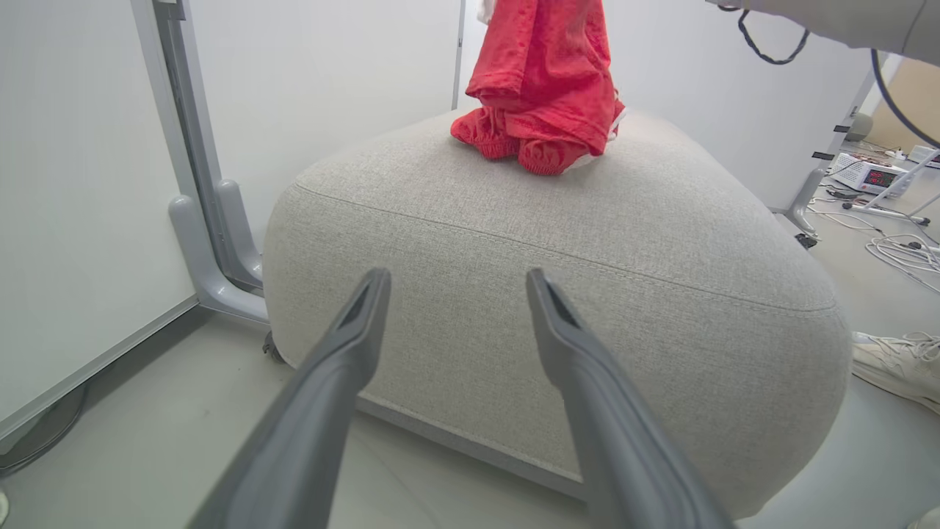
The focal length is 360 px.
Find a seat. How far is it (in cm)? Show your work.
Location: (661, 243)
Edge pixels: (296, 179), (844, 399)
Span in pixels = sqrt((844 - 296)^2 + (399 - 179)^2) = 591 px
True span: about 51.2 cm
Depth = focal length * true span / span in pixels = 360 * 51.2 / 591 = 31.2 cm
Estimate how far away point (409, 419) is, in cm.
40.5
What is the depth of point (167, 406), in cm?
48.3
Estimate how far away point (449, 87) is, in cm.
134.7
